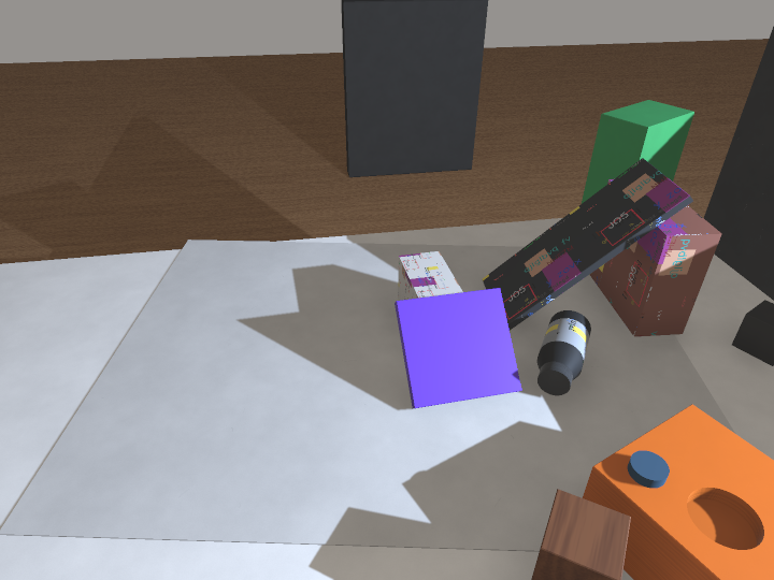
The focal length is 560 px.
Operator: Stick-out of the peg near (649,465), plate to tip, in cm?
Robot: 0.8
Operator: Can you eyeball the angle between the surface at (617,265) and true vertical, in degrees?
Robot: 0
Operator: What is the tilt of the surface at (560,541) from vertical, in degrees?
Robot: 90
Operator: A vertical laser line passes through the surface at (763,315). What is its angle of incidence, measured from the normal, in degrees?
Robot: 1
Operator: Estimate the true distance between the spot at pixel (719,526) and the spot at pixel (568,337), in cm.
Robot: 20.9
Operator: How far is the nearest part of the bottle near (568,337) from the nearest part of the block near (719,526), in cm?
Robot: 8.9
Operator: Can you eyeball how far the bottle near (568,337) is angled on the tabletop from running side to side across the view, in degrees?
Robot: 66
